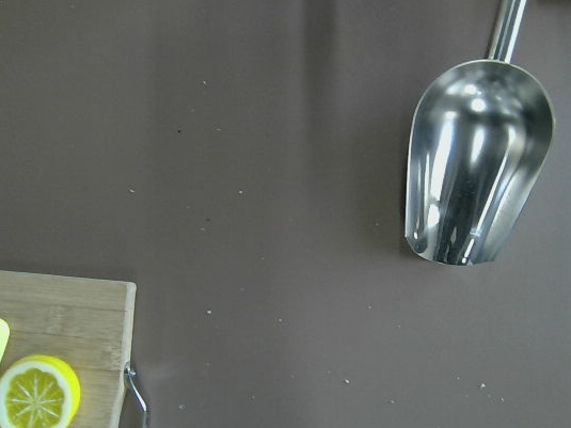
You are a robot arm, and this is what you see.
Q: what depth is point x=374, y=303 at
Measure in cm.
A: 37.5 centimeters.
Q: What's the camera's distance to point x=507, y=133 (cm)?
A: 34.5 centimeters.
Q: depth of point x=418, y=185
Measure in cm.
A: 35.2 centimeters.
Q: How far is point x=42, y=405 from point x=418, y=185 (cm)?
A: 31.1 centimeters.
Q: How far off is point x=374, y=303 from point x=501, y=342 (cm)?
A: 10.0 centimeters.
